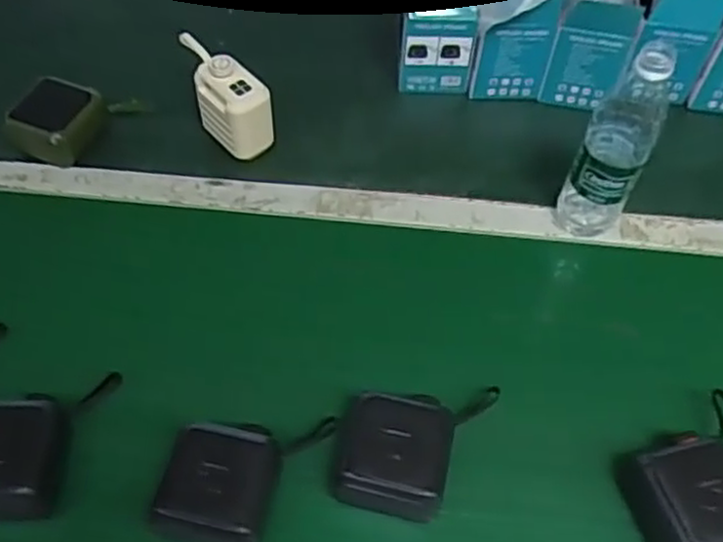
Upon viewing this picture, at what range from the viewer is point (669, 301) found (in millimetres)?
872

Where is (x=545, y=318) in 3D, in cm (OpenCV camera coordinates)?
(22.6, 5.8, 89.0)

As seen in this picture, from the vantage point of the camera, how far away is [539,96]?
0.90m

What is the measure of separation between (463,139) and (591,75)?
0.536 ft

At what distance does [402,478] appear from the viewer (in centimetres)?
58.6

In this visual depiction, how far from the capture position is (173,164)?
82.6 centimetres

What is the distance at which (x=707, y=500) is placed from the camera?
1.893 feet

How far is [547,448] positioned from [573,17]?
0.50 meters

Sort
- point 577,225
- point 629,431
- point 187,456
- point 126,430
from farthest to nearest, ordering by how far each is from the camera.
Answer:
point 629,431 > point 577,225 > point 126,430 > point 187,456

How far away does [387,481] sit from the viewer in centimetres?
58.7

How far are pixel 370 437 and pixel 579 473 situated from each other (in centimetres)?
36.4

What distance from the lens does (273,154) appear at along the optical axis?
2.749 ft

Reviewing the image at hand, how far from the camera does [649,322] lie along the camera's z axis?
878 mm

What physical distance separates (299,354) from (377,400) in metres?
0.23

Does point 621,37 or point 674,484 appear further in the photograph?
point 621,37

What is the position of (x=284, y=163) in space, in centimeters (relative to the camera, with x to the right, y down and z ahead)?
(-9.0, -12.6, 83.2)

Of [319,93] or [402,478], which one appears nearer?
[402,478]

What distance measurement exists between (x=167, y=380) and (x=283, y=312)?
0.534ft

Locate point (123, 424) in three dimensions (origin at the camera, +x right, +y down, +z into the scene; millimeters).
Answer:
(-225, 145, 669)

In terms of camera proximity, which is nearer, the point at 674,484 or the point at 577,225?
the point at 674,484

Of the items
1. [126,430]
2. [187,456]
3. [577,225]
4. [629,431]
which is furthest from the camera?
[629,431]

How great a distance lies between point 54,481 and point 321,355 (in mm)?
328

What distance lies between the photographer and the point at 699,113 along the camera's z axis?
89.4cm
